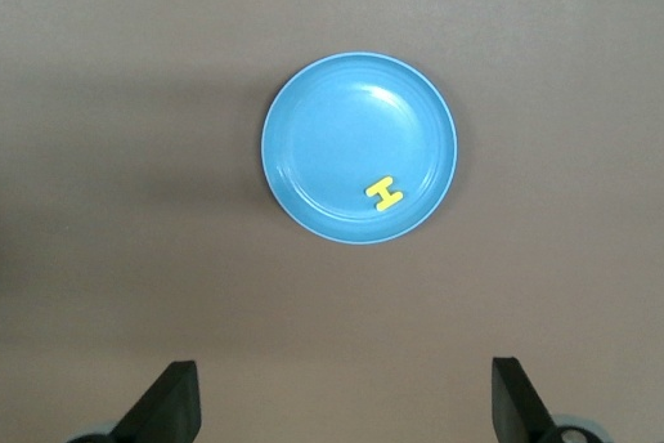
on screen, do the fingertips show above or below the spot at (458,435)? above
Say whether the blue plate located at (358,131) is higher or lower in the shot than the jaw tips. higher
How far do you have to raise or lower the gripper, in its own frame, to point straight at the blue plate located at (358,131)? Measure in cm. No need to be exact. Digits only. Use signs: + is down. -7
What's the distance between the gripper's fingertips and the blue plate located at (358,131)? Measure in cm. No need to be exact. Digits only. 37
